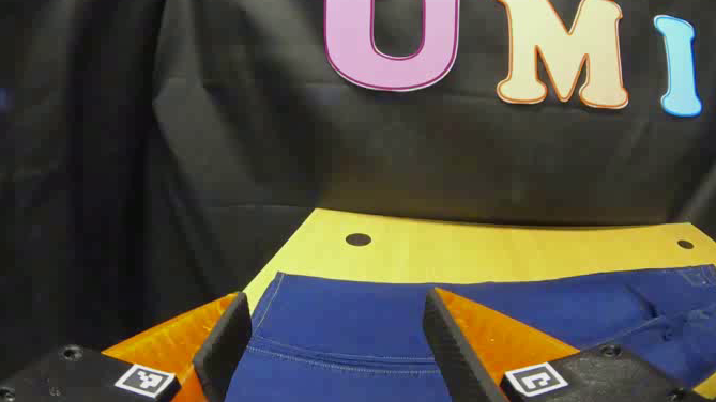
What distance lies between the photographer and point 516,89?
0.632m

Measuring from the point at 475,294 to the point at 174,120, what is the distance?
0.802 m

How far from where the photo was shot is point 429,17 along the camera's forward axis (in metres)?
0.597

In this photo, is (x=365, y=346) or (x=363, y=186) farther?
(x=363, y=186)

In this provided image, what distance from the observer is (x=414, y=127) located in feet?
2.281

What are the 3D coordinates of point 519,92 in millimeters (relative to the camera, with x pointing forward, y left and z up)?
(634, -347, 248)

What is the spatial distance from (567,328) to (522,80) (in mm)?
549

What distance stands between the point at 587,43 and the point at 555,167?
0.336 meters

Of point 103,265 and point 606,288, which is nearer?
point 606,288

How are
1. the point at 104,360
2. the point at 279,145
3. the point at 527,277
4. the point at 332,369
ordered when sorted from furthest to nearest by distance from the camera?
the point at 279,145 > the point at 527,277 > the point at 332,369 > the point at 104,360

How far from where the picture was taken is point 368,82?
66.6cm

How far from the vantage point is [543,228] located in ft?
2.402

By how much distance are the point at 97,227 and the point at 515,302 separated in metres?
0.888

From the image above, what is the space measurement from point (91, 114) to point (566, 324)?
99.3 centimetres

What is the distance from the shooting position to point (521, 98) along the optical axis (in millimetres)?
638

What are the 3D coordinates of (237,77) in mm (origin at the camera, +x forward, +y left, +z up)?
(702, 278, 317)

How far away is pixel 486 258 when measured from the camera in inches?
24.40

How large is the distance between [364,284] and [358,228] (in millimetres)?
223

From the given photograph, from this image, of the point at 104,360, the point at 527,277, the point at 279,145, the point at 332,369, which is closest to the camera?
the point at 104,360

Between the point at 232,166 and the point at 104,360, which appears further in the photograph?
the point at 232,166

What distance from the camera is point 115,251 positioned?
72.5cm

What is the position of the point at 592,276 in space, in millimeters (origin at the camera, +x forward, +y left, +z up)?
(510, -427, -174)

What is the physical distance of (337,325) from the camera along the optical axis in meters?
0.428
